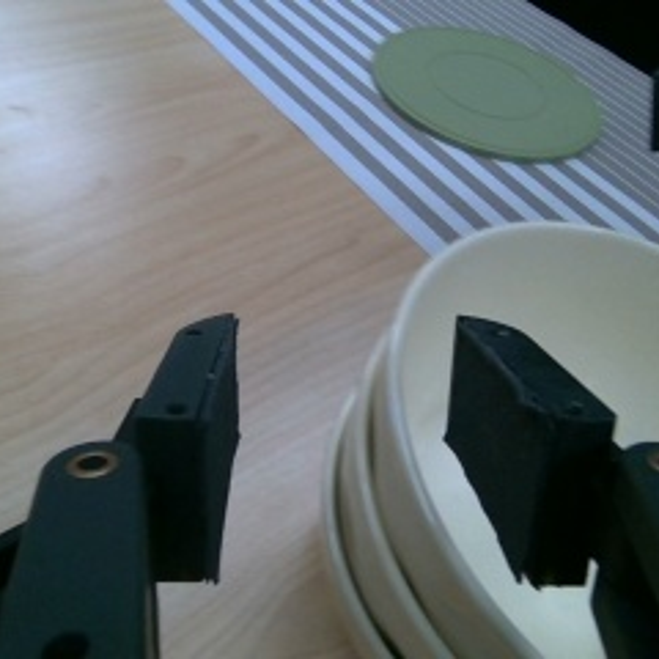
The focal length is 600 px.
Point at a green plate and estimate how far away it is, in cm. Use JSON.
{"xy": [492, 97], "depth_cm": 39.8}
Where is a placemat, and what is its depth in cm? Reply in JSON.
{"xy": [300, 45], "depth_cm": 41.3}
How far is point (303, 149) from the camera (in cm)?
34.1
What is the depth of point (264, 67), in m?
0.389
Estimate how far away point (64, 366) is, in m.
0.234
